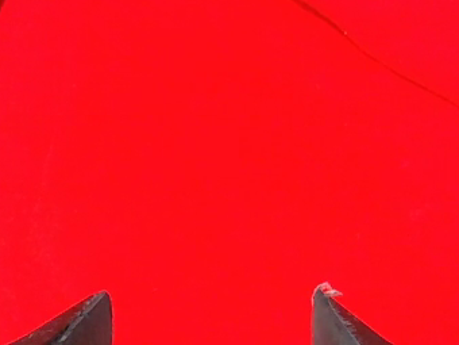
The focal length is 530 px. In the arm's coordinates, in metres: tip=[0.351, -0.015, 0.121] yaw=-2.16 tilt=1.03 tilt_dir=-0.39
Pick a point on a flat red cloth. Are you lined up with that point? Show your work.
Flat red cloth: at (191, 123)
Where the gripper would land, going straight down: (291, 307)
Gap right in the picture ≈ -0.051 m
Gap up in the picture ≈ 0.095 m
Picture right, in the arm's axes = (cos(yaw), sin(yaw)) = (cos(-2.16), sin(-2.16)) = (-0.556, -0.831)
Picture up, in the arm's axes = (-sin(yaw), cos(yaw)) = (0.831, -0.556)
Move = gap right · picture right + gap up · picture up = -0.051 · (-0.556, -0.831) + 0.095 · (0.831, -0.556) = (0.107, -0.010) m
New position = tip + move = (0.351, -0.015) + (0.107, -0.010) = (0.458, -0.025) m
Length of the move = √(0.107² + (-0.010)²) = 0.107 m
Lined up (within 0.02 m)? 0.107 ≥ 0.02, so no
